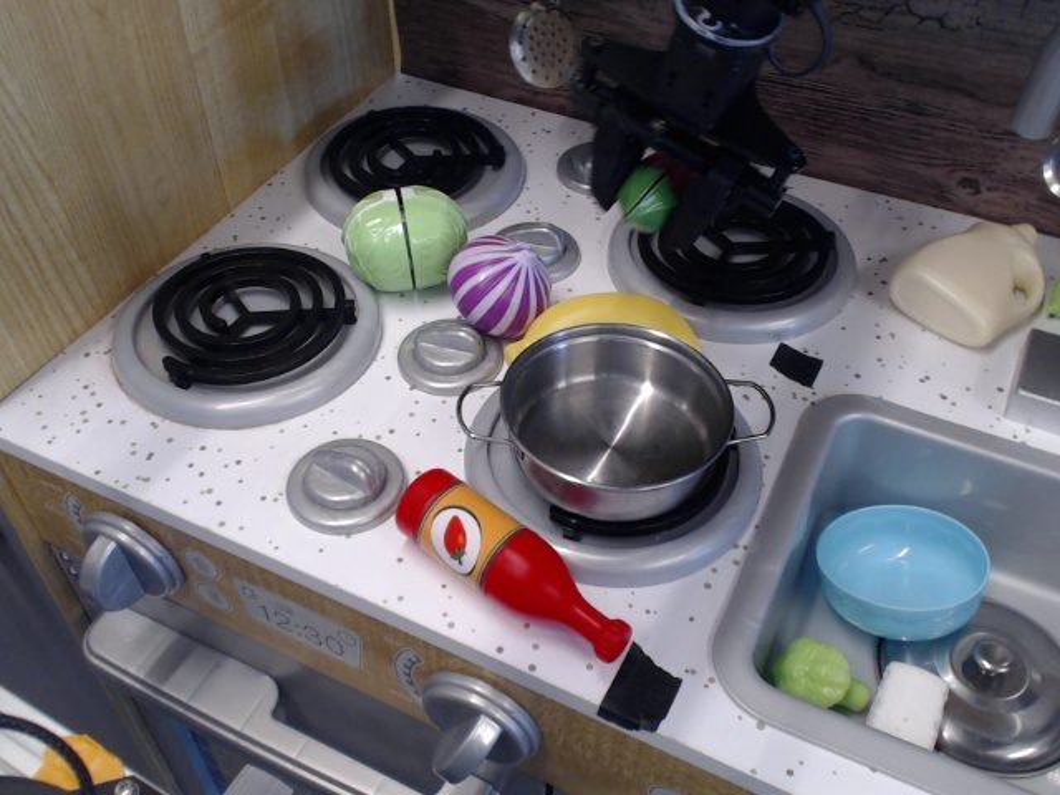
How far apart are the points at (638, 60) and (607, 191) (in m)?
0.059
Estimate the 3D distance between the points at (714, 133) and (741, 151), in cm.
1.3
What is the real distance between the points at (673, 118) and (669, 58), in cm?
2.4
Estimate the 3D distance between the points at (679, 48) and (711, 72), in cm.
1.5
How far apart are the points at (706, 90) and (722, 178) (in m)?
0.038
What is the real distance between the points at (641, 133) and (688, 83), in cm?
4.1
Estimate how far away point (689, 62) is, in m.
0.378
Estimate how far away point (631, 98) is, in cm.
41.4
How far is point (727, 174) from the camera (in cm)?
40.5
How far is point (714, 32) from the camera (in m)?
0.356
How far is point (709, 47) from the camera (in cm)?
35.9
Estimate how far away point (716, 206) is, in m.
0.415
